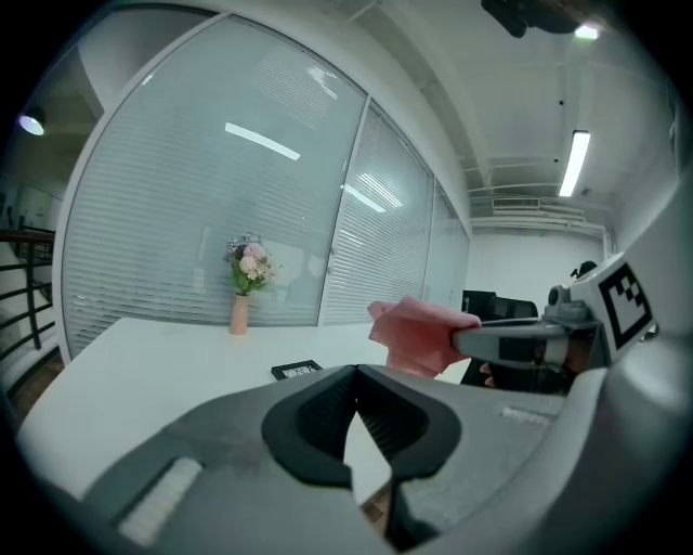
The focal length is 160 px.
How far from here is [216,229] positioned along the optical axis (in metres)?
0.449

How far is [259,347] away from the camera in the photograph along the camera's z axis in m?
0.414

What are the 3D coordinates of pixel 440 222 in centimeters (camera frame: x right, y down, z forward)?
(103.2, -64.2, 166.7)

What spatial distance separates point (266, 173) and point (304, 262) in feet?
1.292

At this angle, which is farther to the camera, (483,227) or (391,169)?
(483,227)

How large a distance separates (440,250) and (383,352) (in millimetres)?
1576

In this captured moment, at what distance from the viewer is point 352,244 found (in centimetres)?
85.1

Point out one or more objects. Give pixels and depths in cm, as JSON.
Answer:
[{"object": "cloth", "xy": [417, 332], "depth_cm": 15.6}]

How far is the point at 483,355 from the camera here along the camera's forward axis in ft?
0.374

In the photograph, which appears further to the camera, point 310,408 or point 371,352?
point 371,352

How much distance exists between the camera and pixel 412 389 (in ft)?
0.221

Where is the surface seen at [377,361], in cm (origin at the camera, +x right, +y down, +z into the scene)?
(9.0, 26.8, 49.2)

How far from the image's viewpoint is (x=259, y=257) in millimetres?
423

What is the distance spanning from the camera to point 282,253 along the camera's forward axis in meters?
0.618

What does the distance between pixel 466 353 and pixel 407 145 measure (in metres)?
1.648

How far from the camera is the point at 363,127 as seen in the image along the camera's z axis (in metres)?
0.803

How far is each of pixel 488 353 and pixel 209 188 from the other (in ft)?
2.501

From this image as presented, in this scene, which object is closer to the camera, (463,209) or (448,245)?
(448,245)
